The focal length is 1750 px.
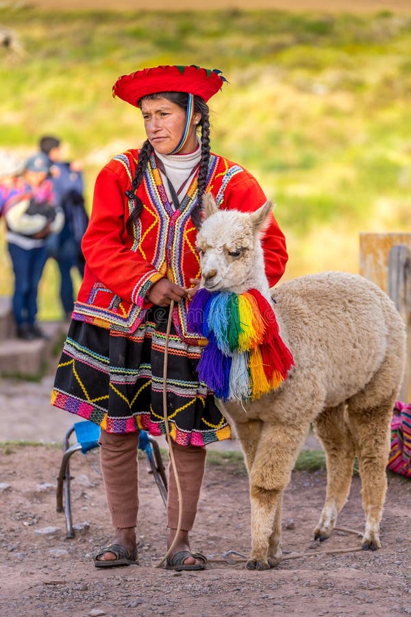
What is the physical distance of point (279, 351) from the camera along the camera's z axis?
6.63 m

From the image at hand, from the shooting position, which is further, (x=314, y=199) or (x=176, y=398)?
(x=314, y=199)

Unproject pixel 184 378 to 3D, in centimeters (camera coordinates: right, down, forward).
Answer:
(-8, 27, 684)

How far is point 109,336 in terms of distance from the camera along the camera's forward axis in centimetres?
694

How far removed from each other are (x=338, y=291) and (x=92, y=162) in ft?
104

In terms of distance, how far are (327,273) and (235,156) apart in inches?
1253

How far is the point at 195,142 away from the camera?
7.02m

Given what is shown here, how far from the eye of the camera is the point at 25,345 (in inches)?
821

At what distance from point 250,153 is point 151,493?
30340 millimetres

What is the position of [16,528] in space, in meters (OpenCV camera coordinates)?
(-0.93, 1.07, 8.56)

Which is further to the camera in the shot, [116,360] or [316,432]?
[316,432]

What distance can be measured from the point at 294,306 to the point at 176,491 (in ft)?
3.06

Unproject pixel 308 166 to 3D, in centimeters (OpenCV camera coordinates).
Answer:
(229, -315, 3884)

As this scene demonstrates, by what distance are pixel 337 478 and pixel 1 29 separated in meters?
37.8

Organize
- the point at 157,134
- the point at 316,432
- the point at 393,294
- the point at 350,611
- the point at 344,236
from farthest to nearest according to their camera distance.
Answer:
the point at 344,236 > the point at 393,294 > the point at 316,432 > the point at 157,134 > the point at 350,611

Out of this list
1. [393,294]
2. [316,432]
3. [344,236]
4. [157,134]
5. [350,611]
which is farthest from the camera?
[344,236]

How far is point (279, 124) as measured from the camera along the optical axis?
42.0m

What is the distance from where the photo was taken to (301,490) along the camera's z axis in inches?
389

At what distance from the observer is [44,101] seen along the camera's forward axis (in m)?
43.1

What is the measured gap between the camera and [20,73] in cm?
4453

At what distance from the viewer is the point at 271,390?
6871 mm

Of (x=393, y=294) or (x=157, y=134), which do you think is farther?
(x=393, y=294)

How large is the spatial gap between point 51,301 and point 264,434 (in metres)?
25.6
